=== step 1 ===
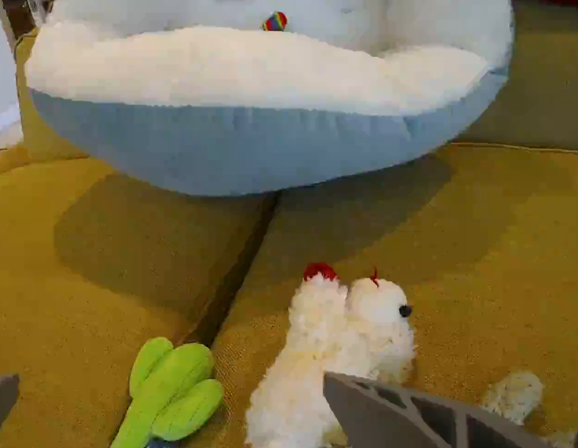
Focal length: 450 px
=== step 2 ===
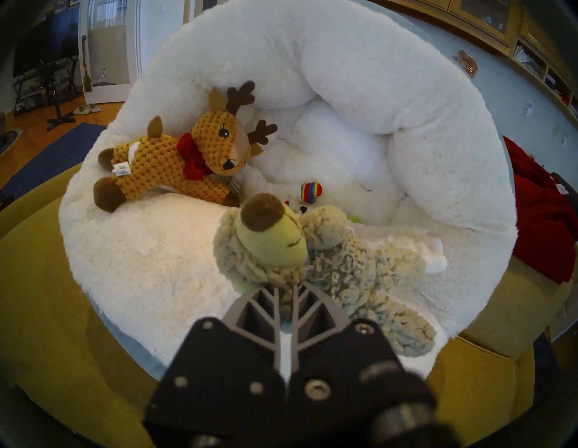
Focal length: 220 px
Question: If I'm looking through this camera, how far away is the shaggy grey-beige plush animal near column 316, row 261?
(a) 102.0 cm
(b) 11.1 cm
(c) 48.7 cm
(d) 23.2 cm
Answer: b

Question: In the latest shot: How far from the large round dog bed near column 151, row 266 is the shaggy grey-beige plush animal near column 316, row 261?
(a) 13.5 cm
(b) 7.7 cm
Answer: a

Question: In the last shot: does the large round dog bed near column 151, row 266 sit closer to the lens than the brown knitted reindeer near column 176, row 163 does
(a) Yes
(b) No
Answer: a

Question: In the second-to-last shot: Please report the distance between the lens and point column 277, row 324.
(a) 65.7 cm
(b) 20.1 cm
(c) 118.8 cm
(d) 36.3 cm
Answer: d

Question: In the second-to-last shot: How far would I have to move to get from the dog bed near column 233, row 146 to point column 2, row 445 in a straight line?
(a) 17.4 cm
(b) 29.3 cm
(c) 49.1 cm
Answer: b

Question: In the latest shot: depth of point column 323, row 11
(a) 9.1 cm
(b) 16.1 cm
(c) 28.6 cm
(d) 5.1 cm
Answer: b

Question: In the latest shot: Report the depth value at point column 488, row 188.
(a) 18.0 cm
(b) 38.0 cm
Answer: a

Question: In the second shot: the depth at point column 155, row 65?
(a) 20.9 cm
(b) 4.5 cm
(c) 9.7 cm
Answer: a

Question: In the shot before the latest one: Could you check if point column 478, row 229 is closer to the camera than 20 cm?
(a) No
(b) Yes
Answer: a

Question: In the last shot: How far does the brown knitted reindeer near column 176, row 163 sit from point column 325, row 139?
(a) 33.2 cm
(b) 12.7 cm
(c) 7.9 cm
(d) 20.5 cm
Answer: d

